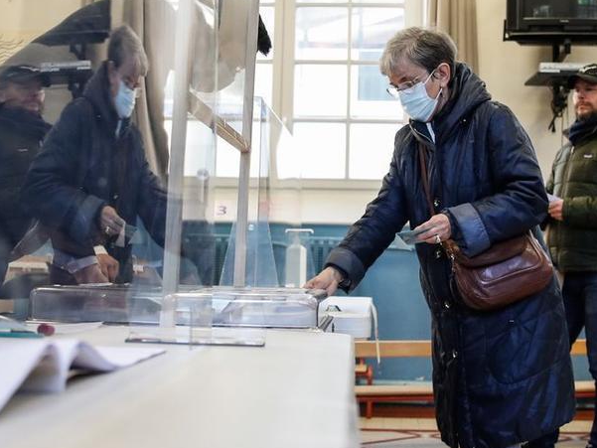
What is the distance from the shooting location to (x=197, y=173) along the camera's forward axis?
1.08 meters

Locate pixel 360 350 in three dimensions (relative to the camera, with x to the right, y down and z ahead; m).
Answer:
(0.28, 0.57, 3.37)

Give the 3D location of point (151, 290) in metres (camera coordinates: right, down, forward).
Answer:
(-0.19, 0.09, 0.97)

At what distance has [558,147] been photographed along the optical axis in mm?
3985

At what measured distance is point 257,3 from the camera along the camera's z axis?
5.12 feet

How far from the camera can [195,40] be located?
1.00 metres

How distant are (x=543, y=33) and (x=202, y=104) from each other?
3.13 meters

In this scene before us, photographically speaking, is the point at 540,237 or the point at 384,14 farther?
the point at 384,14

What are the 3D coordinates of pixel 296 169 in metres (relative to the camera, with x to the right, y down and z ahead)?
(-0.01, -0.26, 3.55)

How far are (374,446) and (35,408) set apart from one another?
2.79 meters

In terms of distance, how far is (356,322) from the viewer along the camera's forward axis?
198 centimetres

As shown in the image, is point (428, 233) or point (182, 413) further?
point (428, 233)

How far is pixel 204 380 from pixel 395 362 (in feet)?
11.5

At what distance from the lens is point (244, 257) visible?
1519 mm

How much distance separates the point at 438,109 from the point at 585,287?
1169 mm

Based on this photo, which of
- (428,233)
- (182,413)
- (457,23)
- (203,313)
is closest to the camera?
(182,413)

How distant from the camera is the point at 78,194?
966 mm

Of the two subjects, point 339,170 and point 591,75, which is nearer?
point 591,75

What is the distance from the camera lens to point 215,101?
1145 mm

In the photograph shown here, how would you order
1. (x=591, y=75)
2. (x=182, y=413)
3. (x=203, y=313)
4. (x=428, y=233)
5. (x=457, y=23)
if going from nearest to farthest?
(x=182, y=413), (x=203, y=313), (x=428, y=233), (x=591, y=75), (x=457, y=23)

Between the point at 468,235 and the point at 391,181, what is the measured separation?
13.5 inches

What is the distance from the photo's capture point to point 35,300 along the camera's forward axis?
98 cm

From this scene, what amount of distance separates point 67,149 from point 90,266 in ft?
0.51
